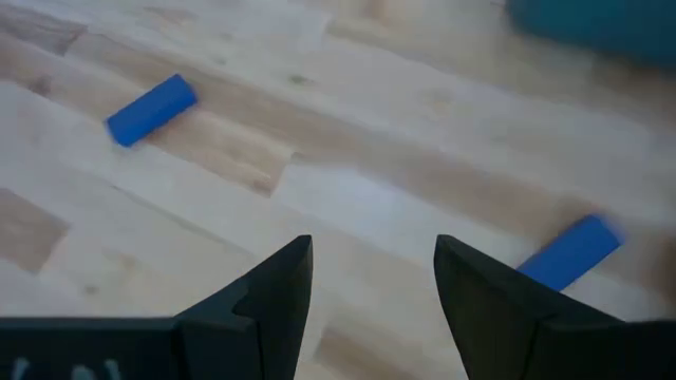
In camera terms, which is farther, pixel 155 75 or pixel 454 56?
pixel 155 75

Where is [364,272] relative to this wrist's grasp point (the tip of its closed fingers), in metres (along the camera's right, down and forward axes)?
(0.006, 0.038, 0.132)

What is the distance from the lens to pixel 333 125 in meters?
0.278

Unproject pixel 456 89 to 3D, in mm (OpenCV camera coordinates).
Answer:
(92, -83, 273)

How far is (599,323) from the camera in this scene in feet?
0.184

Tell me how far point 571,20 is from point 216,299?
0.301m

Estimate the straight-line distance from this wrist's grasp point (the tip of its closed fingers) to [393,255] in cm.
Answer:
13.8

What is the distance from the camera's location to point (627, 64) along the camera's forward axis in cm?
26.1

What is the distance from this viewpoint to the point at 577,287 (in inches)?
8.75

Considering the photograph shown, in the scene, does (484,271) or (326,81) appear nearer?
(484,271)

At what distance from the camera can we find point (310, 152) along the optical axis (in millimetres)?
273

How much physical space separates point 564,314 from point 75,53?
43.6 cm

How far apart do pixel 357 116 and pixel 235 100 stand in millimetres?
108

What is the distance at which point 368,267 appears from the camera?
24.2 centimetres

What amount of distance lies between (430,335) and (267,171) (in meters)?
0.168

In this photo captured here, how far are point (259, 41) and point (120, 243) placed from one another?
20.9cm

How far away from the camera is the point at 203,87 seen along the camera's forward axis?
0.995 ft

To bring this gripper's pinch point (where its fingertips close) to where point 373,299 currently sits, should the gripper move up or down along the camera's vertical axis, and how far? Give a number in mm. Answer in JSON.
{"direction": "down", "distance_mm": 55}

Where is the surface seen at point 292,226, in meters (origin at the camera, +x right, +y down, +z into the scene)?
(-0.037, 0.026, 0.257)

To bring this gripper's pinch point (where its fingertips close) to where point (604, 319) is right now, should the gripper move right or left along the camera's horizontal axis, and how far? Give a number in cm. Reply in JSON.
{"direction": "right", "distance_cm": 3.6}

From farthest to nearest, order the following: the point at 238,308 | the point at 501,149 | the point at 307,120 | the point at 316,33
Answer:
the point at 316,33 > the point at 307,120 > the point at 501,149 > the point at 238,308

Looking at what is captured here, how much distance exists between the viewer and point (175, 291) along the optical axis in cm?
25.3

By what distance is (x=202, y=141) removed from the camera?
0.944ft

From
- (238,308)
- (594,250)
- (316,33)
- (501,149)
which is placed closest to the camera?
(238,308)

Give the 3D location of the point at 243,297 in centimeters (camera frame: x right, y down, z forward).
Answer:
(-1.9, 2.0, 6.6)

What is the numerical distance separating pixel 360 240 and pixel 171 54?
249mm

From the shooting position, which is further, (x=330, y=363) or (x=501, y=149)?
(x=501, y=149)
